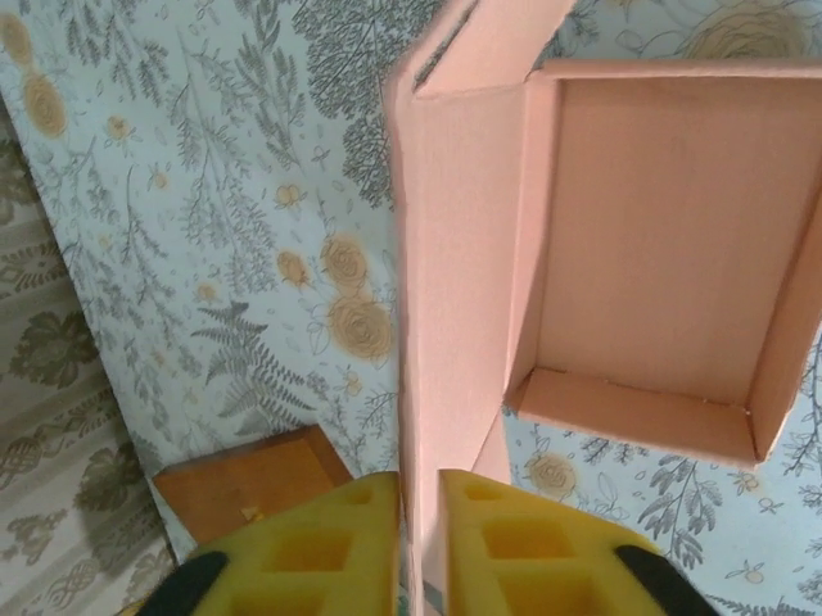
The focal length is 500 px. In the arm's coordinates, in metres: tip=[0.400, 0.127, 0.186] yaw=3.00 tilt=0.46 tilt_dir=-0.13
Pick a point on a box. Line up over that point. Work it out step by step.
Box: at (642, 243)
Spot straight below the gripper: (578, 243)
Gap right in the image ≈ 0.027 m
Gap up in the image ≈ 0.004 m
Image right, in the arm's axes = (cos(yaw), sin(yaw)) = (cos(3.00), sin(3.00)) = (-0.990, 0.141)
Image up, in the arm's axes = (-sin(yaw), cos(yaw)) = (-0.141, -0.990)
Move = gap right × image right + gap up × image up = 0.027 × (-0.990, 0.141) + 0.004 × (-0.141, -0.990) = (-0.027, 0.000) m
Goal = tip + move = (0.400, 0.127) + (-0.027, 0.000) = (0.373, 0.127) m
Length of the move = √((-0.027)² + 0.000²) = 0.027 m
Lined up before the move (within 0.02 m)? 0.027 ≥ 0.02, so no
